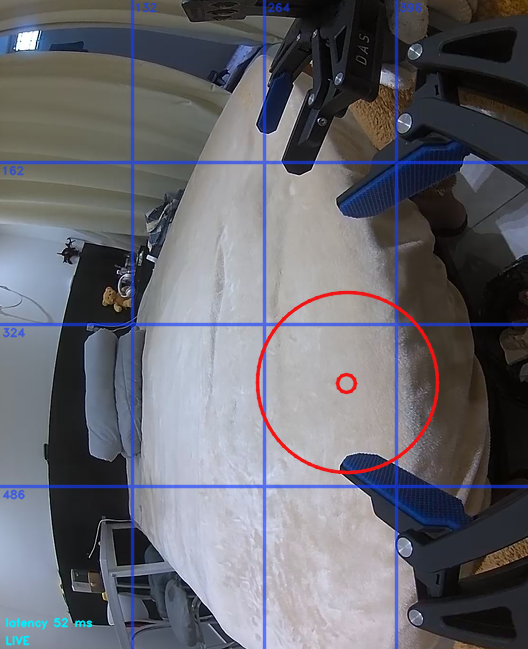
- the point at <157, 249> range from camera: 6 feet
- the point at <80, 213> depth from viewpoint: 6 feet
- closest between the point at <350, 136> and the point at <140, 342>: The point at <350, 136>
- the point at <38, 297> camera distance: 6 feet
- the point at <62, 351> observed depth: 6 feet
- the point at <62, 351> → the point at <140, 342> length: 3 feet
